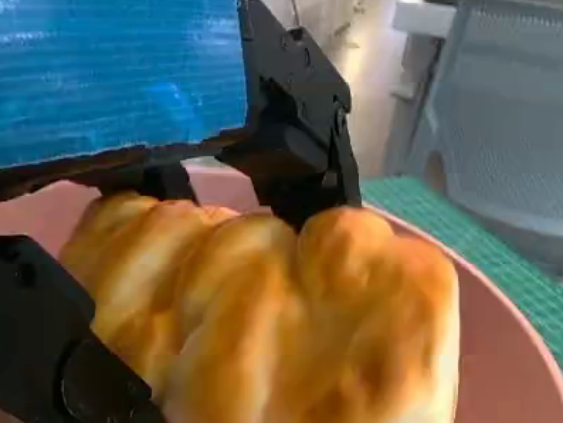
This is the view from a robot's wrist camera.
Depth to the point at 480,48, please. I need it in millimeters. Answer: ~889 mm
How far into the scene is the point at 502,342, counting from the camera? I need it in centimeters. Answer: ~17.7 cm
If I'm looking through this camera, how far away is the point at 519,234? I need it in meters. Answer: ~1.015 m
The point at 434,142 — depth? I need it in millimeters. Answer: ~997 mm
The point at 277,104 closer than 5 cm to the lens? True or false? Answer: false
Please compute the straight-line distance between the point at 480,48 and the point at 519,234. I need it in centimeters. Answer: ~34.1 cm
